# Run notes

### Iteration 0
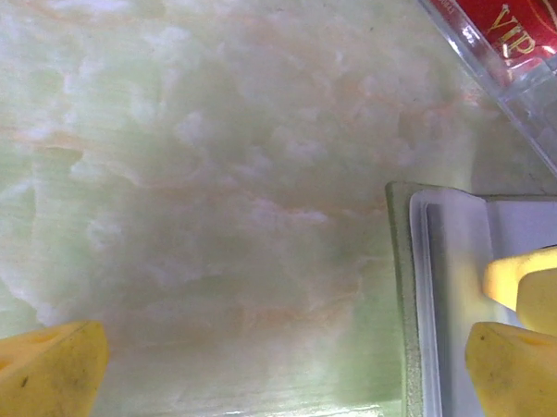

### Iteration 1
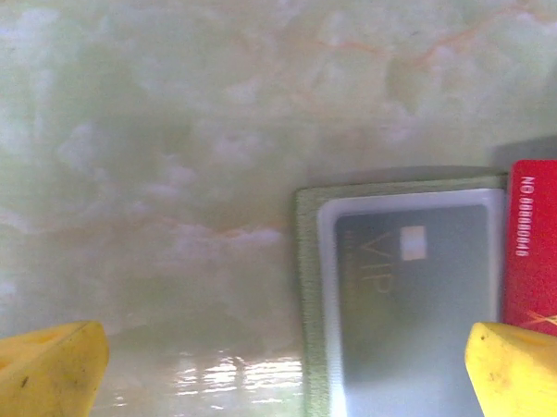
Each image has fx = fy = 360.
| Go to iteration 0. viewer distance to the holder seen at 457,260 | 15 cm |
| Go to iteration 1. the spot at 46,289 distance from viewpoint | 12 cm |
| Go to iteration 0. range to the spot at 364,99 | 18 cm |
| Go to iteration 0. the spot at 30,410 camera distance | 7 cm |
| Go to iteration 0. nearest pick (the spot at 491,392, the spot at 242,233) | The spot at 491,392 |
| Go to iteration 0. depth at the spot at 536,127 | 22 cm |
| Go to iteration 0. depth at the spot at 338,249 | 17 cm |
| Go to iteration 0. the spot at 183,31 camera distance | 16 cm |
